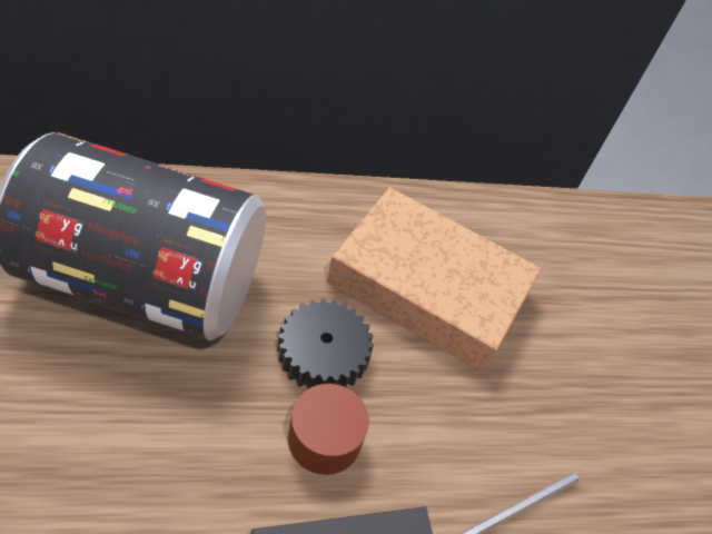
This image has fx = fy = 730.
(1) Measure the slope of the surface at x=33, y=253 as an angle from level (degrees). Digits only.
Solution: 70
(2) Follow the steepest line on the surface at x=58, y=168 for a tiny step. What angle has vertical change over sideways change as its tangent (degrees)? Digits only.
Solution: 6
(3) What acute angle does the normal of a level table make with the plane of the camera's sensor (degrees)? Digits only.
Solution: 52
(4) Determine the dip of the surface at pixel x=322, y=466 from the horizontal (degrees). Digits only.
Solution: 90
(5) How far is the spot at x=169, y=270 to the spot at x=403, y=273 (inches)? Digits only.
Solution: 4.9
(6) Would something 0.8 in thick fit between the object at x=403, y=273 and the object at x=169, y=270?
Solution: yep
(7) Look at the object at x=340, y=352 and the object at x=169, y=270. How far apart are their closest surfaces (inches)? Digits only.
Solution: 1.0
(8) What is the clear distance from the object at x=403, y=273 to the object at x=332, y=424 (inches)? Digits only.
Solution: 2.4
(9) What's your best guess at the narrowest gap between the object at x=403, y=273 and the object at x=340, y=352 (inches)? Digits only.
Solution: 0.6
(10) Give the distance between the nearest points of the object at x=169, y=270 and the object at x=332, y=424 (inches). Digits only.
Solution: 1.9
